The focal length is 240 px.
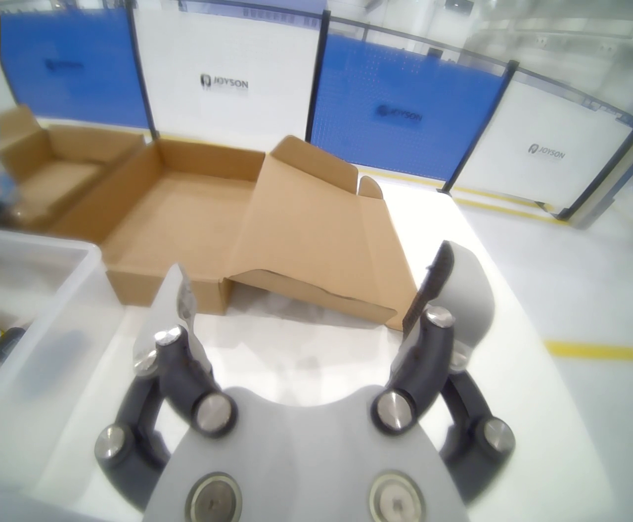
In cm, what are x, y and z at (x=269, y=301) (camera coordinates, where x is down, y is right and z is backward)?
(6.4, -5.2, -31.2)

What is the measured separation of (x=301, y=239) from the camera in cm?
33.0

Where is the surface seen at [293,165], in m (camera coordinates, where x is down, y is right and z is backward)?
(-0.173, -0.033, -0.472)

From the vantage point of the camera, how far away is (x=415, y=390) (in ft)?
0.205

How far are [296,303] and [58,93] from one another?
3.355 meters

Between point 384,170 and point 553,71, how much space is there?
1.598m

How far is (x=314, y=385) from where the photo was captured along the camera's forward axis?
0.249m

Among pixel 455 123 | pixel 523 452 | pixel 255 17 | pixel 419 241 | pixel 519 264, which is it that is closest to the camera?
pixel 523 452

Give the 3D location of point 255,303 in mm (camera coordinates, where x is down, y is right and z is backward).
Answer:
(65, -69, -306)

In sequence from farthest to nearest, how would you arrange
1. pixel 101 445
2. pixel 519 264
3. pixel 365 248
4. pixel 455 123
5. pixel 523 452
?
pixel 455 123, pixel 519 264, pixel 365 248, pixel 523 452, pixel 101 445

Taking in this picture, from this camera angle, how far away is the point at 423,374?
0.215 ft

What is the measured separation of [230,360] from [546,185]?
3.596 m

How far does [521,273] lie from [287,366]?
235.8cm

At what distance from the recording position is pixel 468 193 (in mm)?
2574

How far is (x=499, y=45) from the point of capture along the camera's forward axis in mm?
1675

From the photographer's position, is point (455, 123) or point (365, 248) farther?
point (455, 123)

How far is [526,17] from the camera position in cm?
154.5

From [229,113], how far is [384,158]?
1.521 meters

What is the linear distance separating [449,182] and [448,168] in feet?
0.498

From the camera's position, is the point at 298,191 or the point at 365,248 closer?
the point at 365,248

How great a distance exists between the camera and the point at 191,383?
0.215ft

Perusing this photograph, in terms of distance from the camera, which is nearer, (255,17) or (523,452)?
(523,452)

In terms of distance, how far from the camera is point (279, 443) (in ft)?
0.177
